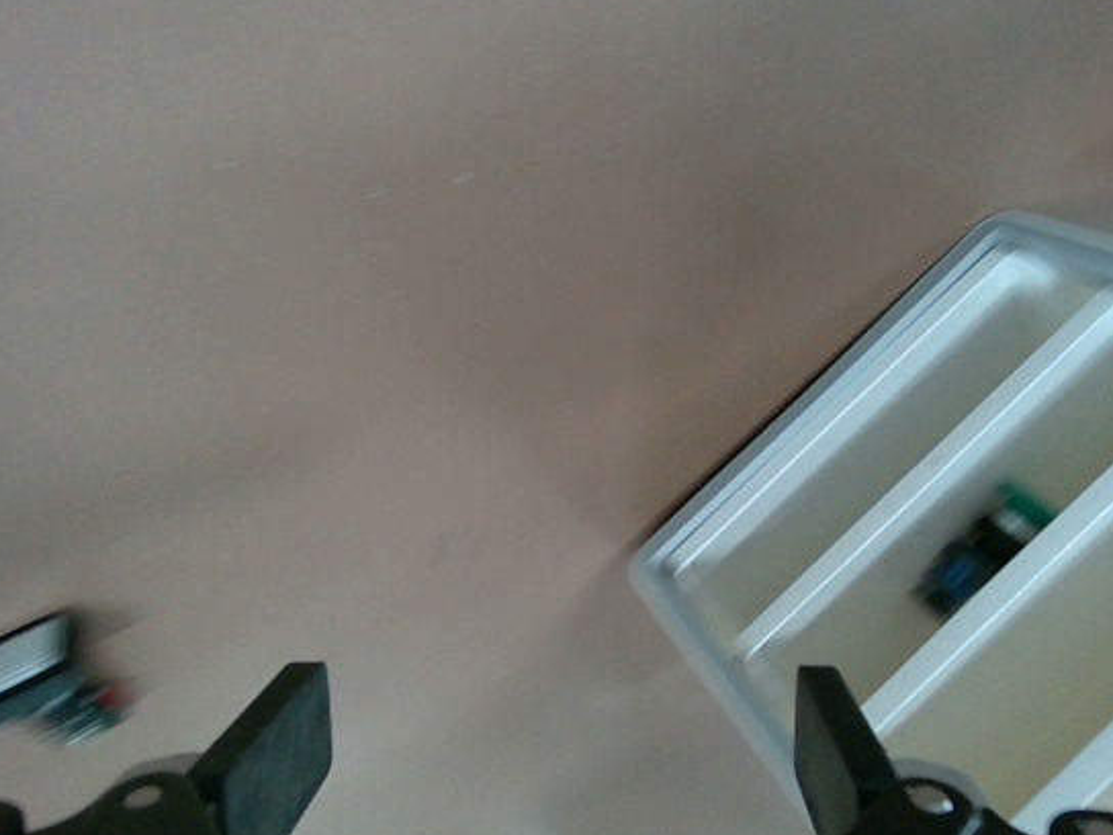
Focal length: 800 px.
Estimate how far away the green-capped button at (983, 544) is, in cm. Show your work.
Actual size ≈ 7.7 cm
Opposite edges: (924, 605), (1032, 496)
Apparent size = sqrt((1032 - 924)^2 + (605 - 496)^2) = 153 px
Distance = focal length * actual size / apparent size = 800 * 7.7 / 153 = 40.3 cm
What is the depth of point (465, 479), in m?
0.382
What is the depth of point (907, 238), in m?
0.425
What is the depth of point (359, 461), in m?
0.354
